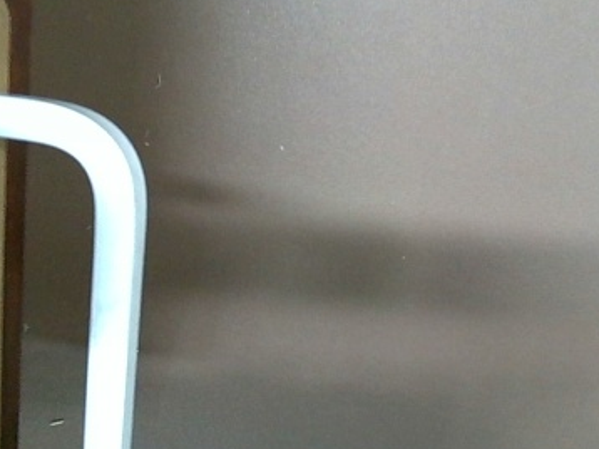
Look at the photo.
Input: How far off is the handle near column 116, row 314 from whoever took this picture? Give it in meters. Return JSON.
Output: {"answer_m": 0.122}
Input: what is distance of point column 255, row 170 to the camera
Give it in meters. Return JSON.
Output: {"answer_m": 0.269}
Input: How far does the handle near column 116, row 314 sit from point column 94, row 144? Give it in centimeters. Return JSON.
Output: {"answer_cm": 3.1}
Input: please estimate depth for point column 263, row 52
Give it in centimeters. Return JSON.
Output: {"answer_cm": 25.9}
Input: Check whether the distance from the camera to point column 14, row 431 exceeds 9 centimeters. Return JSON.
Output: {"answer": true}
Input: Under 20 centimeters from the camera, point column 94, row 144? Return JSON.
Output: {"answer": true}
